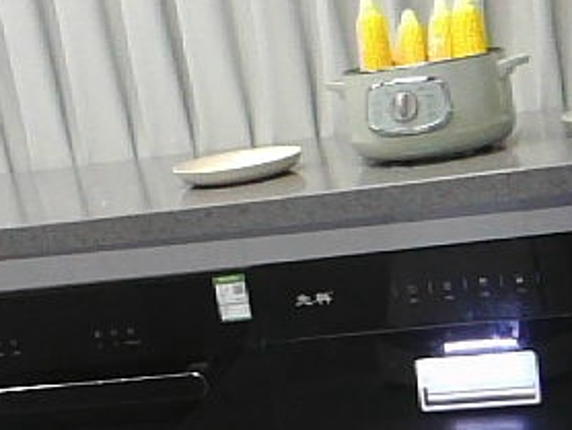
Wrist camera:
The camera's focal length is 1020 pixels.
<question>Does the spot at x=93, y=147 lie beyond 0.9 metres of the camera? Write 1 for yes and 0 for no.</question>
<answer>1</answer>
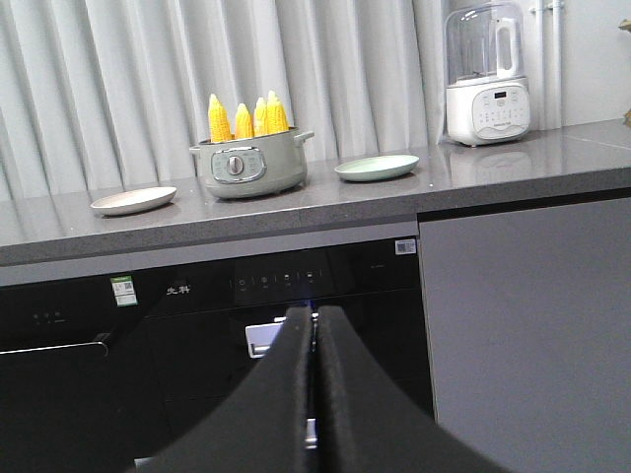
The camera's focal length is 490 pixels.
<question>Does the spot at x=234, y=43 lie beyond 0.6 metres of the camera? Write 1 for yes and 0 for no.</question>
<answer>1</answer>
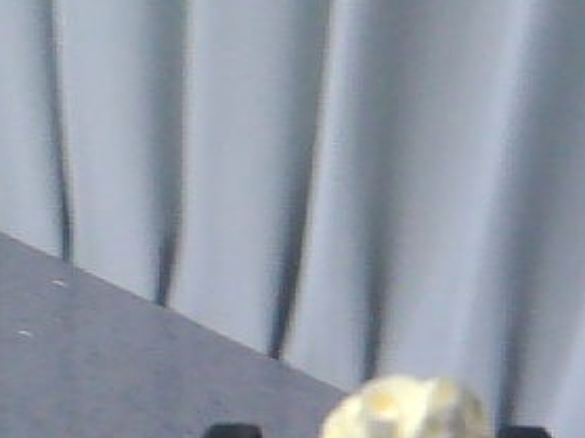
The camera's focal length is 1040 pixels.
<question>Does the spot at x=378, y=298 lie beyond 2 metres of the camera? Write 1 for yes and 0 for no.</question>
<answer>0</answer>
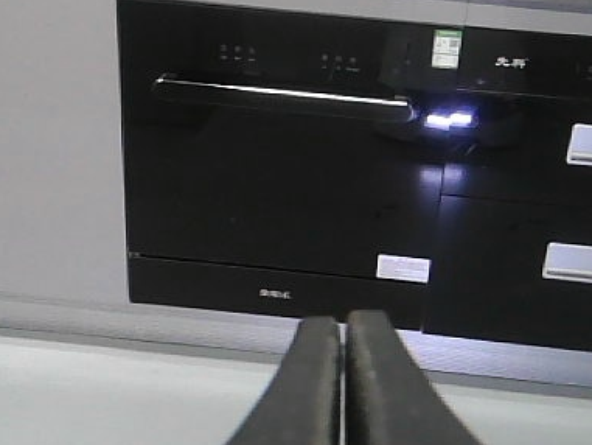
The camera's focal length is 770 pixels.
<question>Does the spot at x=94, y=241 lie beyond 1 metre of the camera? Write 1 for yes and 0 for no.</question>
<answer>1</answer>
